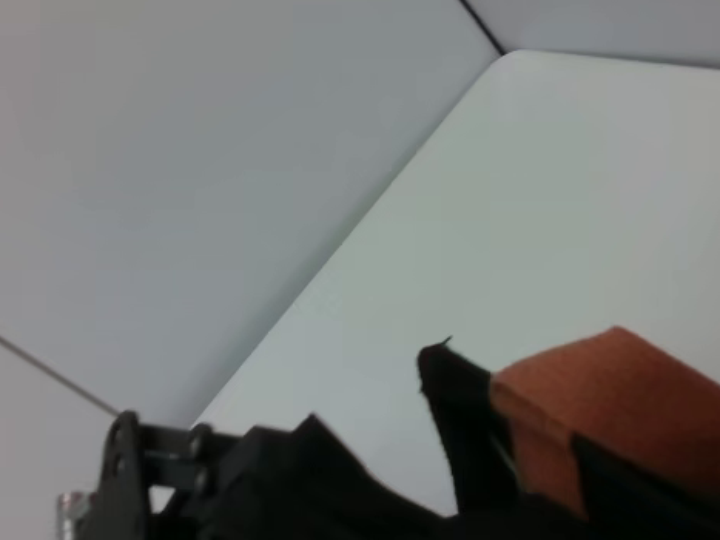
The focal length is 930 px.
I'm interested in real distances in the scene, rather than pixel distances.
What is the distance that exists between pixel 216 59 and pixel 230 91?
24 millimetres

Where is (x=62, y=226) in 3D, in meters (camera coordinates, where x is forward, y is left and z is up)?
(0.636, 0.198, 0.030)

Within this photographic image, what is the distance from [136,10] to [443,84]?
0.798 ft

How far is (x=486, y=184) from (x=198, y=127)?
205 millimetres

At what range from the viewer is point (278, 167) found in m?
0.694

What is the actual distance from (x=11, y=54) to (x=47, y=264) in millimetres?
138

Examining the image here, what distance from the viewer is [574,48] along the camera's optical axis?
2.179 ft

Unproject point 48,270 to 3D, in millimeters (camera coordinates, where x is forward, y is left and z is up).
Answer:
(640, 208, 0)

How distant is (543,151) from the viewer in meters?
0.620

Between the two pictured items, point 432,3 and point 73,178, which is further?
point 432,3

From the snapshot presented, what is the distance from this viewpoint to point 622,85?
608mm

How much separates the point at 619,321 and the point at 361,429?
0.173m

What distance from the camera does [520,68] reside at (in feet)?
2.320

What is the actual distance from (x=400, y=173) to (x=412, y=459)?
0.913 feet

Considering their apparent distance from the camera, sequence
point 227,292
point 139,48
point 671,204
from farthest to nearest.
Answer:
1. point 227,292
2. point 139,48
3. point 671,204

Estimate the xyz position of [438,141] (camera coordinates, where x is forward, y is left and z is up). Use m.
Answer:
(0.722, -0.061, 0.100)

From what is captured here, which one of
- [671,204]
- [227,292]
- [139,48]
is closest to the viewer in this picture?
[671,204]

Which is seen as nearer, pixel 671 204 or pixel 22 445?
pixel 671 204

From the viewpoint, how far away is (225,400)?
0.693 m

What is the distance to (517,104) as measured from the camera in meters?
0.679

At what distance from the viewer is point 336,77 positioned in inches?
27.34

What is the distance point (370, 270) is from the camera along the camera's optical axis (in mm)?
671
